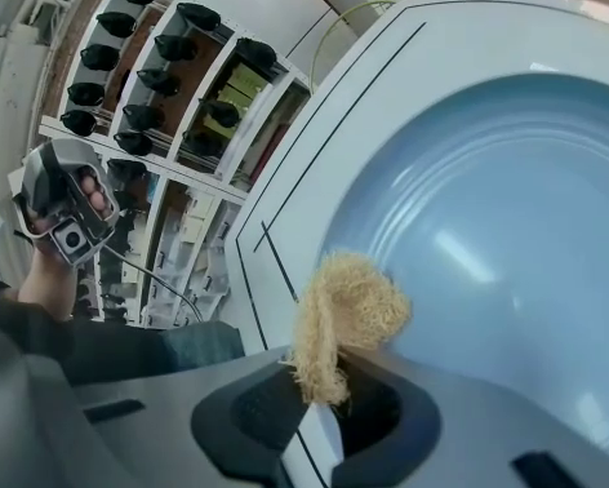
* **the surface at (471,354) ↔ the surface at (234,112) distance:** 148.0 cm.
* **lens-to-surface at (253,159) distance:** 193.8 cm.
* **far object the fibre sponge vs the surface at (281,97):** The surface at (281,97).
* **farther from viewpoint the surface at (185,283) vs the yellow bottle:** Not in the image.
